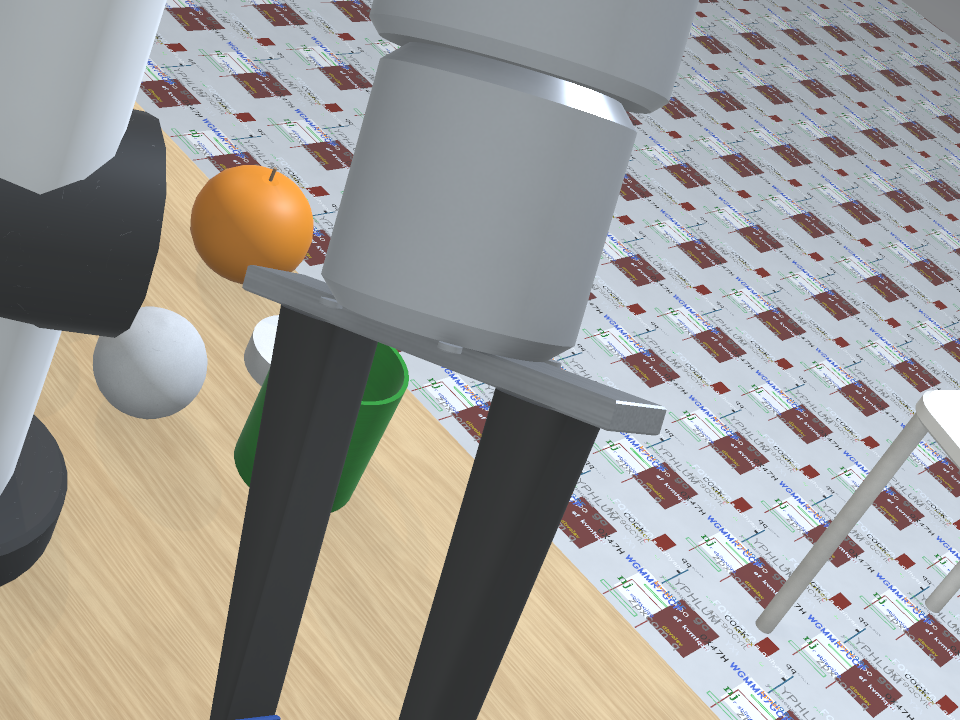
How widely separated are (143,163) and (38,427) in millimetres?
218

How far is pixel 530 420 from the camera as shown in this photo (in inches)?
12.07

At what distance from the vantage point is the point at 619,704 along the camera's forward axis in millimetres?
937

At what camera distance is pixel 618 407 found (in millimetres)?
298

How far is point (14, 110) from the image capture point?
658 millimetres

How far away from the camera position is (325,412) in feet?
1.148

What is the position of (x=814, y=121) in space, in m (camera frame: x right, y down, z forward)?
(0.833, -0.594, 3.960)

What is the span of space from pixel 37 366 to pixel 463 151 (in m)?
0.503

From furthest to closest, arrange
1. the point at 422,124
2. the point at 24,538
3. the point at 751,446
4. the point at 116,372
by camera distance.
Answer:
1. the point at 751,446
2. the point at 116,372
3. the point at 24,538
4. the point at 422,124

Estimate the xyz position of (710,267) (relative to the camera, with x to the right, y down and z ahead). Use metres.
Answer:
(0.455, -0.183, 3.142)

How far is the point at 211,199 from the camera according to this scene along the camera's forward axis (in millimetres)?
1056

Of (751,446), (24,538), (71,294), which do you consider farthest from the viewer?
(751,446)

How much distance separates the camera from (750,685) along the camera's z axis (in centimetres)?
223.7

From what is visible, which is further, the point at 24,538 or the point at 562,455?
the point at 24,538

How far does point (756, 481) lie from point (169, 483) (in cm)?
183.1

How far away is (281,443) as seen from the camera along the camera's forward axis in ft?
1.141

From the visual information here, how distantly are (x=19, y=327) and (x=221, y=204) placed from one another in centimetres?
33.7

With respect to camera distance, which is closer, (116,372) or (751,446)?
(116,372)

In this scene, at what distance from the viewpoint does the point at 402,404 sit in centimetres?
107.0

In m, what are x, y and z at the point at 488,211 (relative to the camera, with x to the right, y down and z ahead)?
(0.002, -0.029, 0.306)

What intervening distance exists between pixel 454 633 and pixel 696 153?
328.7 centimetres

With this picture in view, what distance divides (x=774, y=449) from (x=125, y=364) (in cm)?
195.9

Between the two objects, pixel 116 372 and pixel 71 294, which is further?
pixel 116 372
